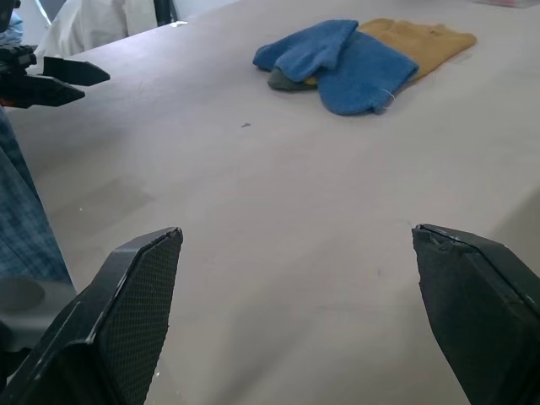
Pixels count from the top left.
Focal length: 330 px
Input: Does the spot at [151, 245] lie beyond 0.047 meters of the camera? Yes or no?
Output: yes
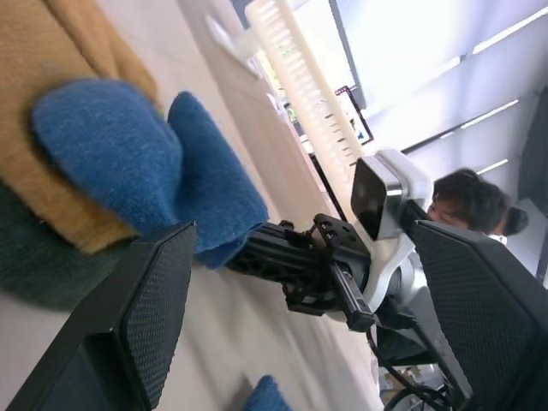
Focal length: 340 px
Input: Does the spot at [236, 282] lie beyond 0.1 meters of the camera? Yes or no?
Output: yes
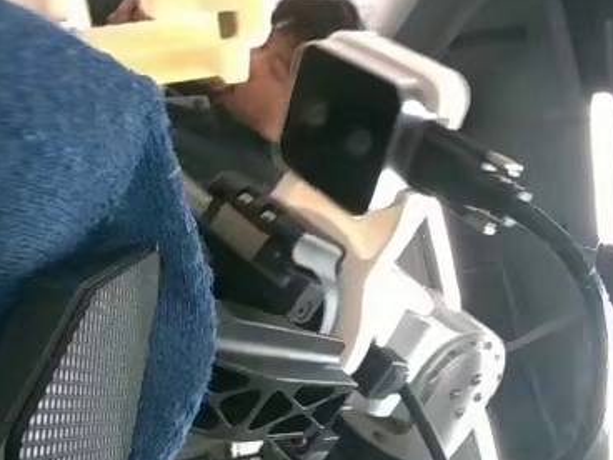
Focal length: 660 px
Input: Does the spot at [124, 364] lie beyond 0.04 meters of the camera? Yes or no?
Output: yes
